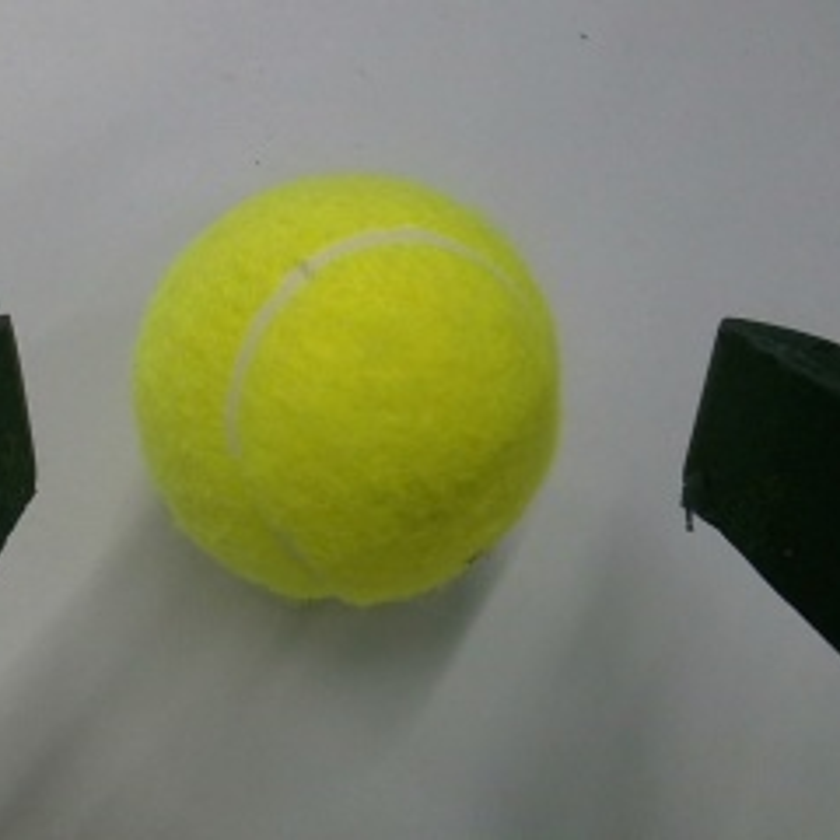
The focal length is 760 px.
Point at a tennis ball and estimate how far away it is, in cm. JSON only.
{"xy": [348, 390], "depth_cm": 9.0}
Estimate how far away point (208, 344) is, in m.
0.096
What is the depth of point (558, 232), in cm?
18.7
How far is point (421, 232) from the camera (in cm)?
9.8
